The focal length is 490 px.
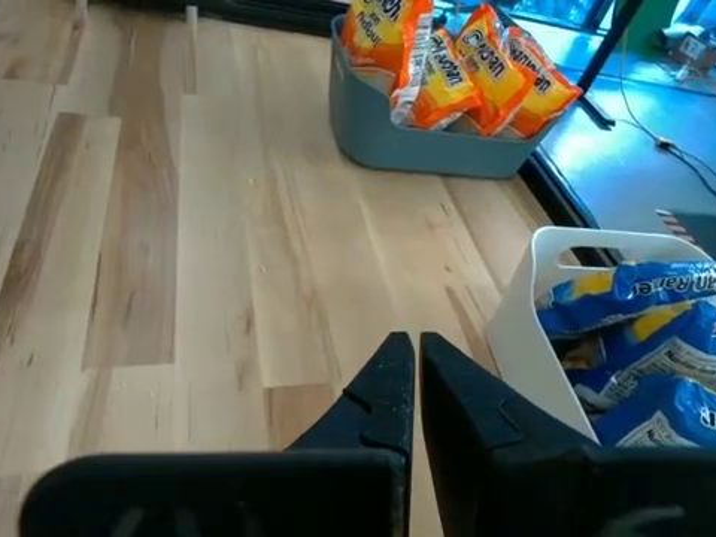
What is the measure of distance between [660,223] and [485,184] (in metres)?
2.18

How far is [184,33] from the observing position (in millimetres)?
511

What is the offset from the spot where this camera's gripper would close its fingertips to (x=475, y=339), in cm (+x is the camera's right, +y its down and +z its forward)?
(6.4, 2.9, 21.1)

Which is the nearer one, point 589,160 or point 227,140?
point 227,140

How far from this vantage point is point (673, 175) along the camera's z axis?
2588 millimetres

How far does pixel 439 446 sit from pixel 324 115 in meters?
0.42

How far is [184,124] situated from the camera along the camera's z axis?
404mm

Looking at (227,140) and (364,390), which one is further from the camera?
(227,140)

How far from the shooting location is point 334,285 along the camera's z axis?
323 mm

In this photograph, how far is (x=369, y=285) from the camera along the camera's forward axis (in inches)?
13.02

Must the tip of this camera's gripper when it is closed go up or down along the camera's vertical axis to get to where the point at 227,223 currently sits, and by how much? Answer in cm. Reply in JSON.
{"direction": "up", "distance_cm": 5.0}

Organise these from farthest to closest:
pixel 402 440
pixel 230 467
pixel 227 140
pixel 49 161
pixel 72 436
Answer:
pixel 227 140 > pixel 49 161 > pixel 72 436 > pixel 402 440 > pixel 230 467

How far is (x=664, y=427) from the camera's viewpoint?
0.618 feet

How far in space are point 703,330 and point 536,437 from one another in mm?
191

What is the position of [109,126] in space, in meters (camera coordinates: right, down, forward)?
(-0.192, -0.110, 0.378)

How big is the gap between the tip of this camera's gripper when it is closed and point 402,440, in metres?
0.05

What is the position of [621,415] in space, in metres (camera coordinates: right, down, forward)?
(0.118, 0.066, 0.212)

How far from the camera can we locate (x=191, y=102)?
42.9cm

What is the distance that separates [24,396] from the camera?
22.9 cm

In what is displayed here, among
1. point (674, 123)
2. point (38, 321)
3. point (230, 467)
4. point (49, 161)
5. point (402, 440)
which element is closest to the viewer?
point (230, 467)

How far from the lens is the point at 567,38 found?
352.1 cm

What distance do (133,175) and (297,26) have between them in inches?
13.21

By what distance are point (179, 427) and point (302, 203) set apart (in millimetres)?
190

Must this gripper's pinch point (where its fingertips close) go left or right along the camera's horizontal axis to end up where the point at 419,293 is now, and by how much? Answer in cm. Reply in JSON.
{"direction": "right", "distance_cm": 2.9}

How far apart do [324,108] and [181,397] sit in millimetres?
327

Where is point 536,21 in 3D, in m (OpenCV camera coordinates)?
(1.325, -1.835, 3.521)

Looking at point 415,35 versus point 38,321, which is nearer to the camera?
point 38,321
